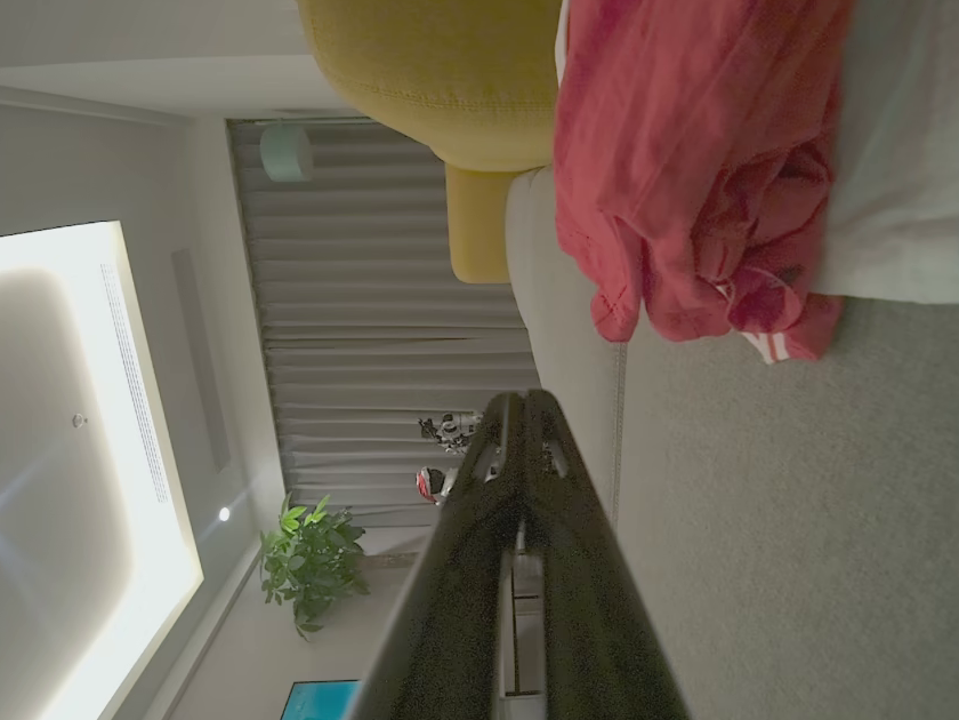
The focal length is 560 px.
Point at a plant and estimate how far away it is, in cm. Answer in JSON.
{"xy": [312, 549], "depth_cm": 359.1}
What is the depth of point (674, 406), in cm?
32.0
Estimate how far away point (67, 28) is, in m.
1.658
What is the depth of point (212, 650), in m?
3.380
